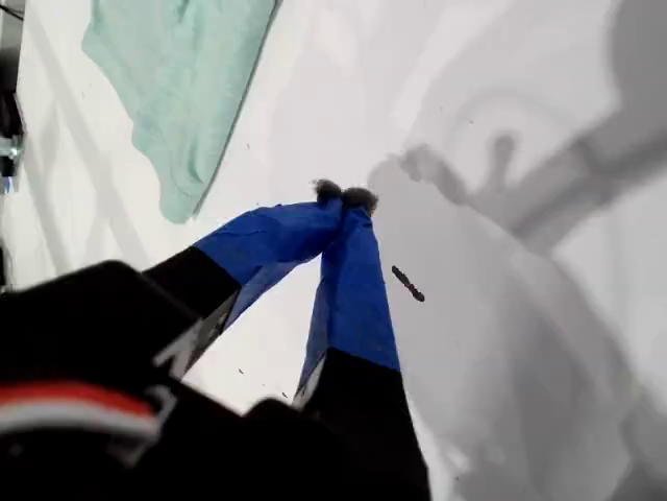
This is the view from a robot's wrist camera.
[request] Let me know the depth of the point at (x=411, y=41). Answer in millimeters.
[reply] 179 millimeters.
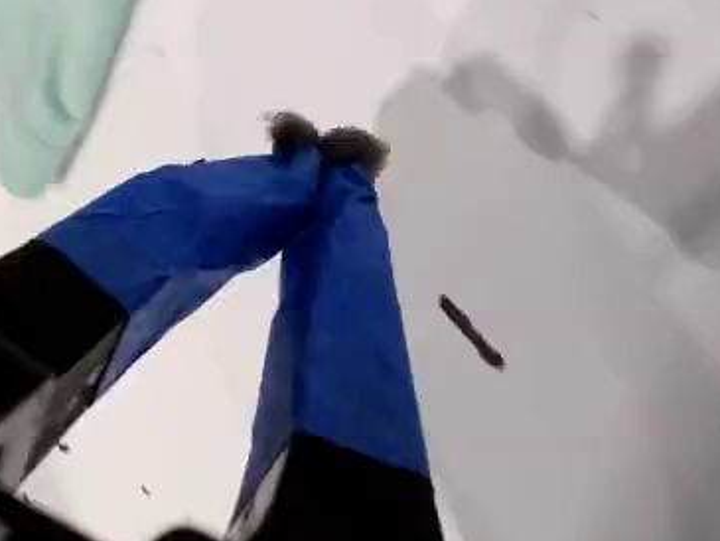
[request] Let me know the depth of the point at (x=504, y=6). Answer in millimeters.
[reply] 175 millimeters.
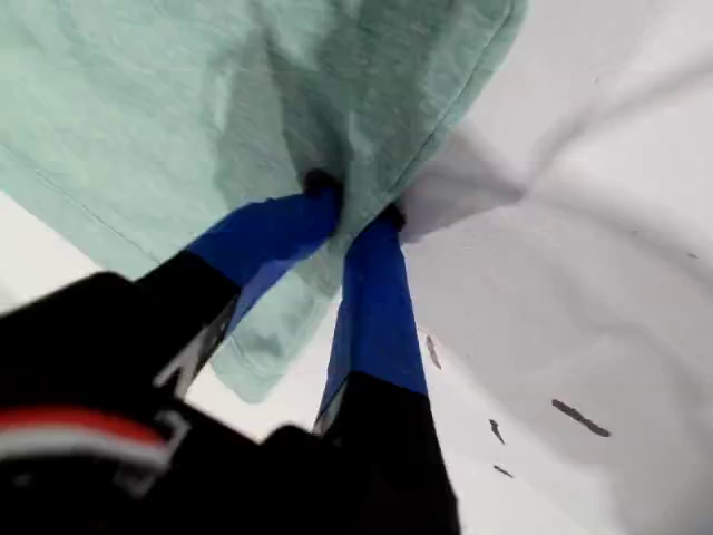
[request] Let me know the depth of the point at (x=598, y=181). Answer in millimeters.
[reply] 122 millimeters.
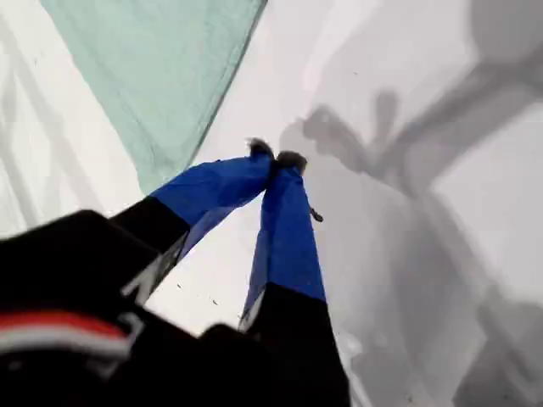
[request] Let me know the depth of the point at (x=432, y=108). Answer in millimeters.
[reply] 144 millimeters.
